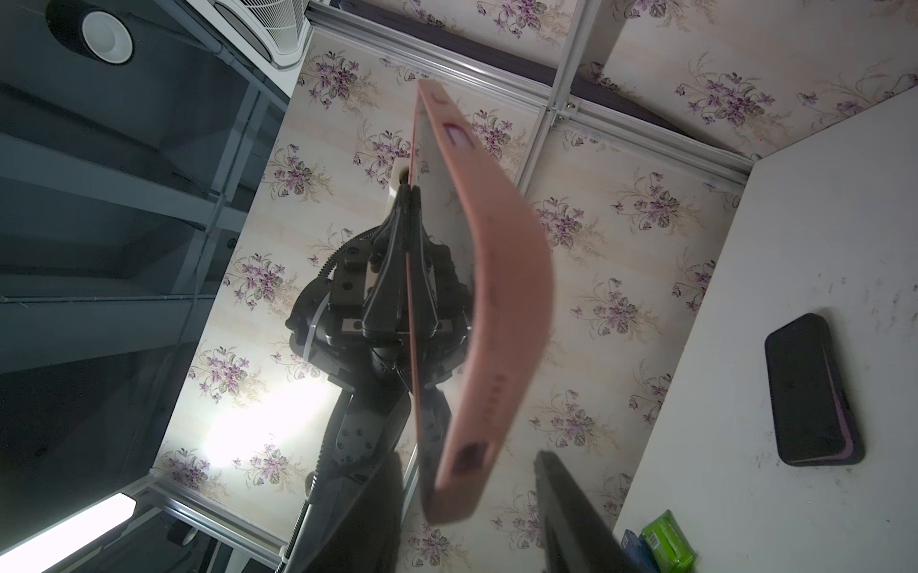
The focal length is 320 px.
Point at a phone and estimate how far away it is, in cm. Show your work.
Location: (817, 436)
Endpoints: (785, 326), (824, 464)
Apparent span = √((824 − 785)² + (464 − 326)²) = 143 px
Actual span ≈ 14.8 cm
Distance from the camera = focal length × actual span ÷ apparent span = 320 × 14.8 ÷ 143 = 33.1 cm
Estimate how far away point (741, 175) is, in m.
0.61
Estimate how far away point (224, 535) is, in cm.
67.8
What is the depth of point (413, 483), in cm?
65.7
